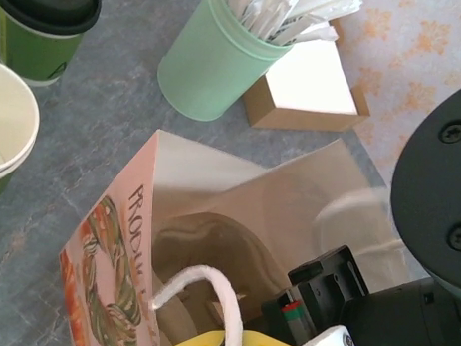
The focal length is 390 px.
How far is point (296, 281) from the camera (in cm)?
17.8
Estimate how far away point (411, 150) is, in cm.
9.7
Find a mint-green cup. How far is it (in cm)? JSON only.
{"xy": [215, 60], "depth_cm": 41.8}
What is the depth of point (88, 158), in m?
0.418
